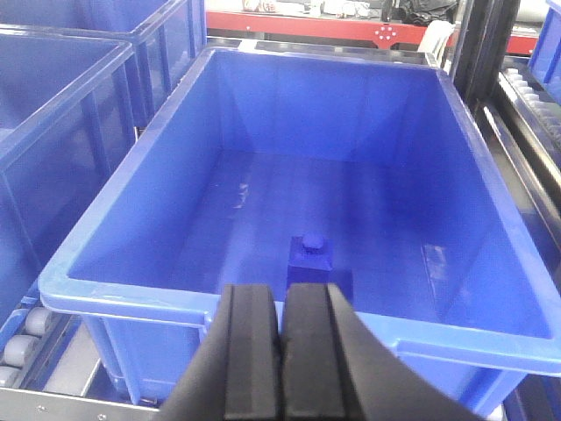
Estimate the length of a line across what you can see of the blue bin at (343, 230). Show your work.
Physical size ~ 35.3 cm
Endpoints: (80, 221), (529, 238)
Size in the image = sqrt((529 - 80)**2 + (238 - 221)**2) = 449 px
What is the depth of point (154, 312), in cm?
27.9
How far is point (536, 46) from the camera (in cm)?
99.5
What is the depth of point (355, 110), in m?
0.676
